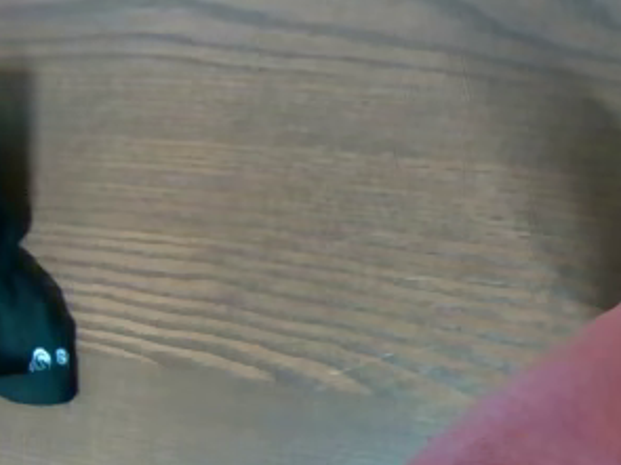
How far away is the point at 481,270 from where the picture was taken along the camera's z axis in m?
0.381

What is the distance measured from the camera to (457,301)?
38.1 centimetres

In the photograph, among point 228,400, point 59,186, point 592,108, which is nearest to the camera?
point 592,108

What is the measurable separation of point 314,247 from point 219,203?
6.9cm

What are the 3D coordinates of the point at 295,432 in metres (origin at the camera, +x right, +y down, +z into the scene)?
(-0.008, 0.115, 0.392)

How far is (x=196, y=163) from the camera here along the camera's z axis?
453mm

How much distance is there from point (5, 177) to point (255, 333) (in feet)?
0.699

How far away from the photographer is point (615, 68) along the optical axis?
38.4 cm

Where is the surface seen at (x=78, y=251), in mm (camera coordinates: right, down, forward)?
(-147, 13, 463)

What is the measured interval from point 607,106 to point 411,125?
0.376 feet

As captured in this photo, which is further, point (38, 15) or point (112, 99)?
point (38, 15)

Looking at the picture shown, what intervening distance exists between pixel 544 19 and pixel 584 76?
0.044 m

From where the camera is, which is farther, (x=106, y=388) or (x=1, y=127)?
(x=1, y=127)

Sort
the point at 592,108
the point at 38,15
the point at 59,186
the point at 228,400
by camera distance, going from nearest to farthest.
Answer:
the point at 592,108, the point at 228,400, the point at 59,186, the point at 38,15

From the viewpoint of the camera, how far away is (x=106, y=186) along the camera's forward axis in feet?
1.537

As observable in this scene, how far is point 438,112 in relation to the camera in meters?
0.411

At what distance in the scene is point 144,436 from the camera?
1.376 feet

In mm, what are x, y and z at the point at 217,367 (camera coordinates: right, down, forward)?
(-54, 81, 416)

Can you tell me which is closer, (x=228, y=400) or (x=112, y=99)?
(x=228, y=400)

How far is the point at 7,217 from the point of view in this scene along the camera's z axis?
46.1 cm

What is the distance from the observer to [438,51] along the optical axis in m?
0.420

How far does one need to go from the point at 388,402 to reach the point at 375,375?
0.056 ft

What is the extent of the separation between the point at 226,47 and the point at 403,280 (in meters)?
0.197
